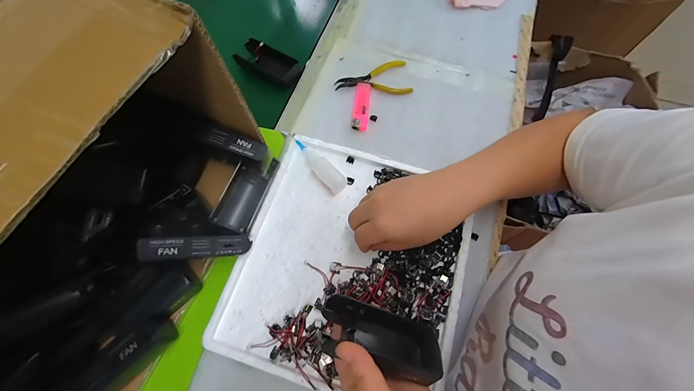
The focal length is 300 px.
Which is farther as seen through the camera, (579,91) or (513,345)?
(579,91)

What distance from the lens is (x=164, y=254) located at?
29.6 cm

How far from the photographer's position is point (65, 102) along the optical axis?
185mm

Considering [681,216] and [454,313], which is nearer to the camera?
[681,216]

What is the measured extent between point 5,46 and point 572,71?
117.6cm

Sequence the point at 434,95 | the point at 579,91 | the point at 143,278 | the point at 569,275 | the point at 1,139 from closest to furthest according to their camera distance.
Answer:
the point at 1,139 → the point at 569,275 → the point at 143,278 → the point at 434,95 → the point at 579,91

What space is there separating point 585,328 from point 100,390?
407 millimetres

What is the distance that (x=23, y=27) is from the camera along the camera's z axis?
0.645ft

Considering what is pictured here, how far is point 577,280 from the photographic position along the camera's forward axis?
20.4 centimetres

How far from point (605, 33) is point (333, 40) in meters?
1.241

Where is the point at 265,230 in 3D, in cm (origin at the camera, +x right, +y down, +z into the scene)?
(-10.0, 4.3, 36.3)

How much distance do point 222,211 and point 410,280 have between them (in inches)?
9.33

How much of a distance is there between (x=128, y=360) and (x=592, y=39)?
166.0 cm

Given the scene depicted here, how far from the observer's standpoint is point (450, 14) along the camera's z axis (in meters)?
0.519

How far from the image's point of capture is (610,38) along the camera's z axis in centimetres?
116.9

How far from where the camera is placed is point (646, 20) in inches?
41.90

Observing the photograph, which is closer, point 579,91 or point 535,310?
point 535,310

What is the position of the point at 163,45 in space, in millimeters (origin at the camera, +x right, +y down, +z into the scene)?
(-131, -107, 212)

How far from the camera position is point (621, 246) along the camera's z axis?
7.97 inches

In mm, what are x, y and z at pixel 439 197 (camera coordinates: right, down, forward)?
(89, 2, 282)

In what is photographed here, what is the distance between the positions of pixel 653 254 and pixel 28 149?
38.5 centimetres

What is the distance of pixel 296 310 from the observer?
12.84 inches

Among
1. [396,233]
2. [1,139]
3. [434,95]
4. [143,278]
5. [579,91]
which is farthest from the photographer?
[579,91]
